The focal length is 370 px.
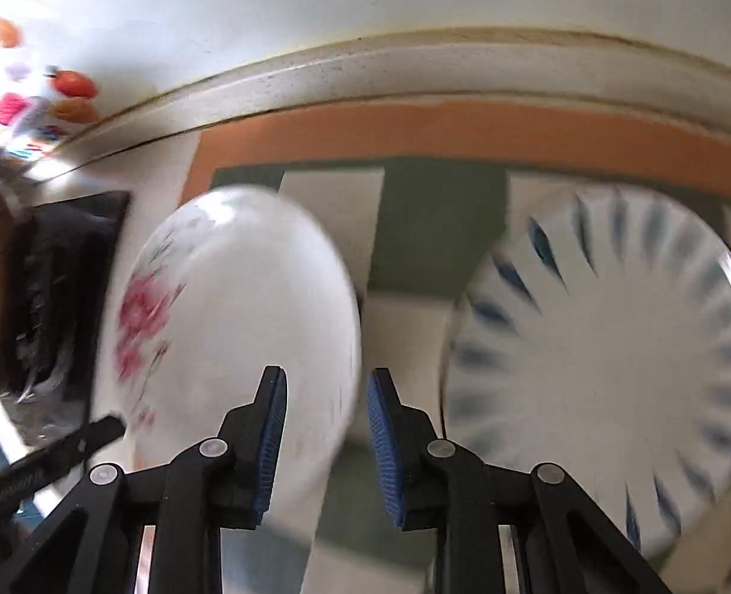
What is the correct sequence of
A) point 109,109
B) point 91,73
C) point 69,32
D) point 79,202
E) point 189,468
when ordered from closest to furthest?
point 189,468 → point 69,32 → point 91,73 → point 109,109 → point 79,202

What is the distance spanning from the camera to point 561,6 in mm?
124

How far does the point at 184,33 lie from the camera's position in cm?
17.6

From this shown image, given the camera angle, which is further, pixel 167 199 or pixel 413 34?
pixel 167 199

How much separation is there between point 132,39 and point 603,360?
1.152ft

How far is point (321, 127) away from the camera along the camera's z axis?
0.761 feet

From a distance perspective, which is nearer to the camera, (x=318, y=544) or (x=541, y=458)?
(x=541, y=458)

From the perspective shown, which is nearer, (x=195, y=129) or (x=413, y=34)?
(x=413, y=34)

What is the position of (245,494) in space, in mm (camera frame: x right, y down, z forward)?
(-24, 42, 67)

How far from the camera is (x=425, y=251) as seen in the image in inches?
7.71

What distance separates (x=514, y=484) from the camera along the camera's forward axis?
7.1 cm

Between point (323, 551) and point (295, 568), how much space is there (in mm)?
29

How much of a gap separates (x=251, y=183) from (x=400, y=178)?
11.0 centimetres

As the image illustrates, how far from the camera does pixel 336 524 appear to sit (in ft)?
0.62

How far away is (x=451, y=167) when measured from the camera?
19.7cm

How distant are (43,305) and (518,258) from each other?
0.40 meters

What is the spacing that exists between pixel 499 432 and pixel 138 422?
0.774 feet

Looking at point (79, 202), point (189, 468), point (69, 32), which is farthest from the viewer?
point (79, 202)

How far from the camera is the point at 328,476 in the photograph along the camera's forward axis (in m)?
0.20

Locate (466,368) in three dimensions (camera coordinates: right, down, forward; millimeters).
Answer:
(51, 35, 177)

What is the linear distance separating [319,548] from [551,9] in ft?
1.08

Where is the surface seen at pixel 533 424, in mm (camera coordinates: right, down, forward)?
(84, 63, 162)

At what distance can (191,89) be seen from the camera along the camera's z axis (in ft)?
0.78
